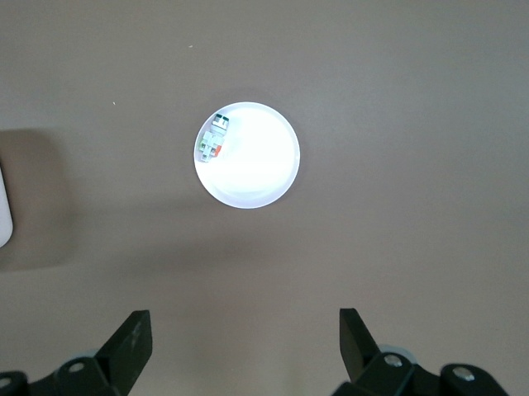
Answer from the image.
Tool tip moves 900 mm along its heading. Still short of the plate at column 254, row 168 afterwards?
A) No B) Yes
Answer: A
